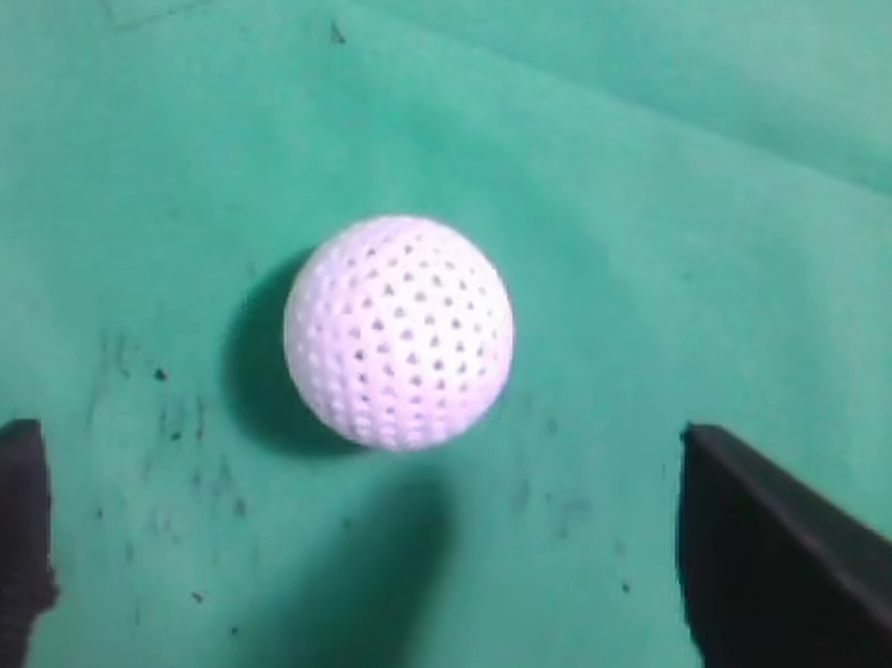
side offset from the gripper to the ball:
Right: 8 millimeters.
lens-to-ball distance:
145 millimeters.
